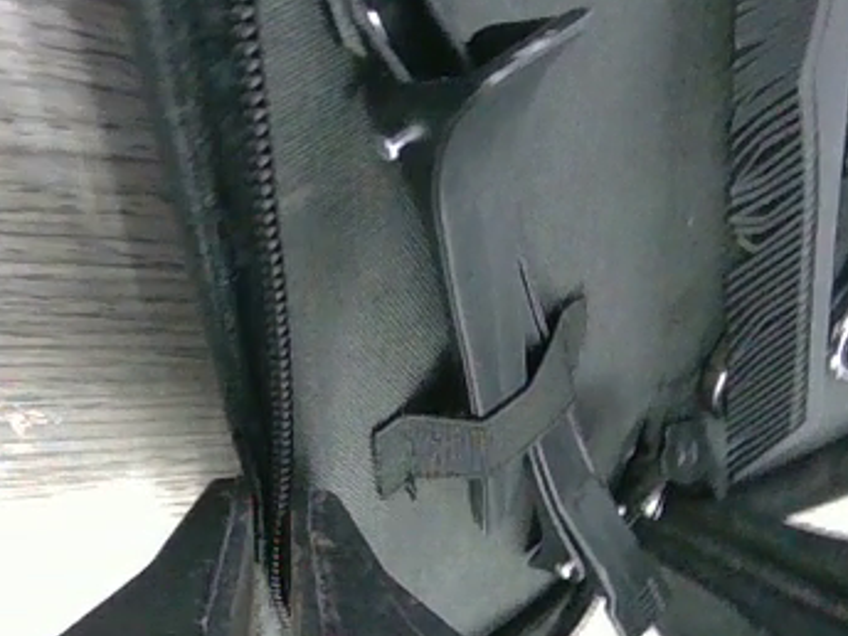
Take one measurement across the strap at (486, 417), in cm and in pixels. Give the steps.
Real size ≈ 4.0 cm
Opposite edges: (377, 490), (576, 358)
Apparent size = √((576 - 377)² + (490 - 358)²) = 239 px
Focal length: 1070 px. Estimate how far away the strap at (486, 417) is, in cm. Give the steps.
Depth = focal length × real size / apparent size = 1070 × 4.0 / 239 = 17.9 cm
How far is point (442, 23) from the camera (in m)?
0.129
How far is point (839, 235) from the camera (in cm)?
18.5
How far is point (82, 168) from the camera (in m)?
0.122
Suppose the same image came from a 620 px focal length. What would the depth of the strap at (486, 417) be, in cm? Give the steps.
Depth = focal length × real size / apparent size = 620 × 4.0 / 239 = 10.4 cm
